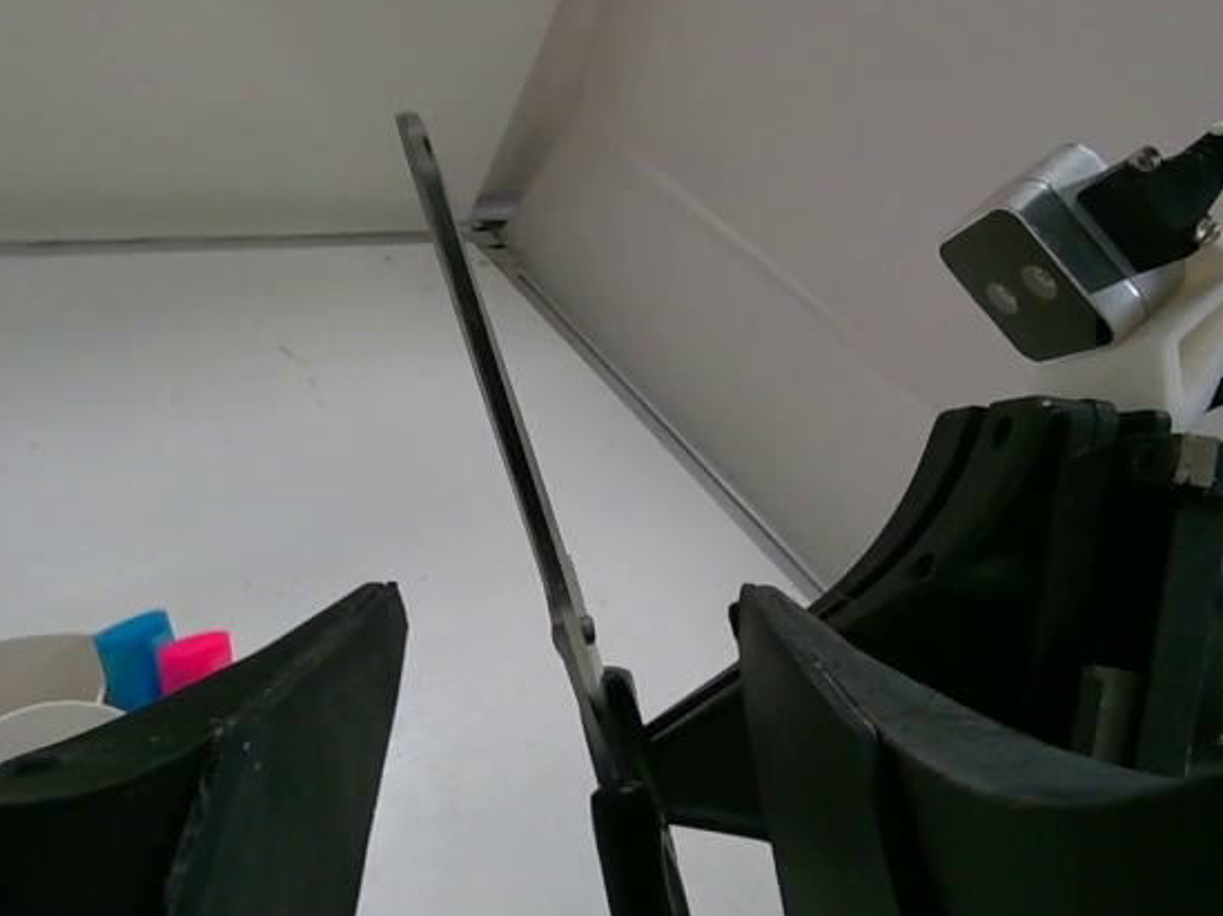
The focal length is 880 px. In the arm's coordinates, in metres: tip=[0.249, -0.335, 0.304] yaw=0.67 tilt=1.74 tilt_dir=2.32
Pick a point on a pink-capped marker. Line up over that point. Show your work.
Pink-capped marker: at (192, 658)
Where the gripper would land: below the picture
Gap right in the picture ≈ -0.069 m
Gap up in the picture ≈ 0.094 m
Picture right, in the arm's axes = (cos(yaw), sin(yaw)) = (cos(0.67), sin(0.67)) = (0.784, 0.621)
Picture up, in the arm's axes = (-sin(yaw), cos(yaw)) = (-0.621, 0.784)
Move = gap right · picture right + gap up · picture up = -0.069 · (0.784, 0.621) + 0.094 · (-0.621, 0.784) = (-0.112, 0.031) m
Goal = tip + move = (0.249, -0.335) + (-0.112, 0.031) = (0.137, -0.304) m
Length of the move = √((-0.112)² + 0.031²) = 0.116 m
Lined up to begin with (within 0.02 m)? 0.116 ≥ 0.02, so no
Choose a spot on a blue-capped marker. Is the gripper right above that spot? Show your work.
Blue-capped marker: at (130, 642)
Where the gripper would land: below the picture
Gap right in the picture ≈ -0.089 m
Gap up in the picture ≈ 0.096 m
Picture right, in the arm's axes = (cos(yaw), sin(yaw)) = (cos(0.67), sin(0.67)) = (0.784, 0.621)
Picture up, in the arm's axes = (-sin(yaw), cos(yaw)) = (-0.621, 0.784)
Move = gap right · picture right + gap up · picture up = -0.089 · (0.784, 0.621) + 0.096 · (-0.621, 0.784) = (-0.129, 0.020) m
Goal = tip + move = (0.249, -0.335) + (-0.129, 0.020) = (0.120, -0.315) m
Length of the move = √((-0.129)² + 0.020²) = 0.131 m
Lined up (within 0.02 m)? 0.131 ≥ 0.02, so no
